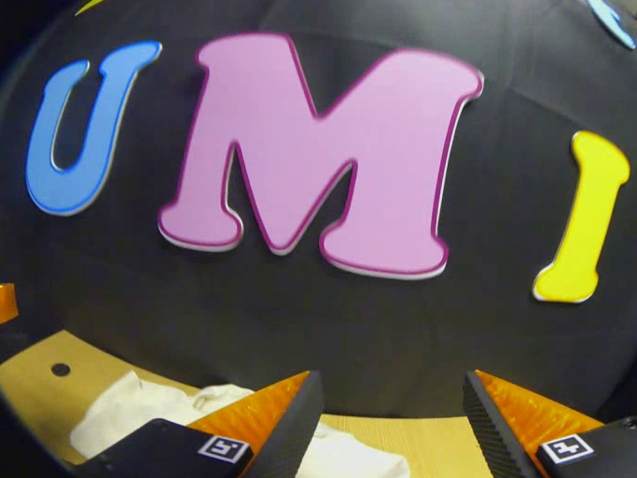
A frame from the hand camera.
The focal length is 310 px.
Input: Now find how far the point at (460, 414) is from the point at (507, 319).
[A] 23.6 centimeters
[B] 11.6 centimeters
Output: [A] 23.6 centimeters
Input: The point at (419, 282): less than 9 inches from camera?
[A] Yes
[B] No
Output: [B] No
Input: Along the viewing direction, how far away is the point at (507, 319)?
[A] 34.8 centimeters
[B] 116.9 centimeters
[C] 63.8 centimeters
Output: [A] 34.8 centimeters
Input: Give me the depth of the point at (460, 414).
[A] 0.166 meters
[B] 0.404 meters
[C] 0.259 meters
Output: [B] 0.404 meters
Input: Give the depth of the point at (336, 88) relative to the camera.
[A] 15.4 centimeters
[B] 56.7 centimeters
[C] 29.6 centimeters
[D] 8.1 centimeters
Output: [C] 29.6 centimeters
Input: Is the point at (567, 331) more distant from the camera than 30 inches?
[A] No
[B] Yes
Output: [A] No
